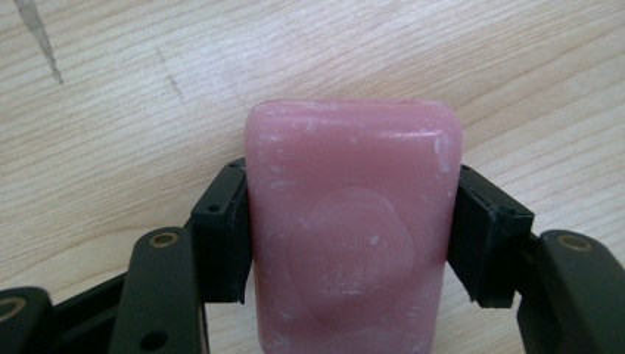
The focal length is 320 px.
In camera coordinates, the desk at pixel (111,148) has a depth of 4.4 in.
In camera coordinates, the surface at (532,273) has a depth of 2.6 in.
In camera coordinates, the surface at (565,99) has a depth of 4.5 in.
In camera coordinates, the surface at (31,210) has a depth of 4.6 in.
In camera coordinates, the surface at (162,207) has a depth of 4.6 in.
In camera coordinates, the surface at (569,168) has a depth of 4.7 in.
